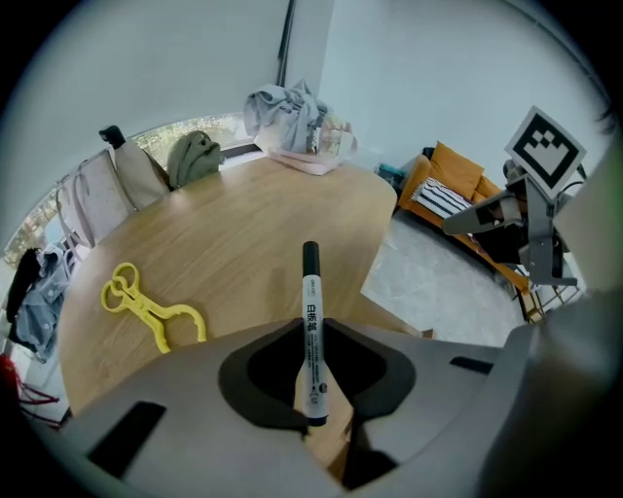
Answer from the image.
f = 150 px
Is there a black cap in this image? Answer in JSON.
=> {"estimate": true}
Please give distance of the surface at x=384, y=322 from the surface at x=391, y=286. Use inches. Answer in JSON.
=> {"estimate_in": 23.2}
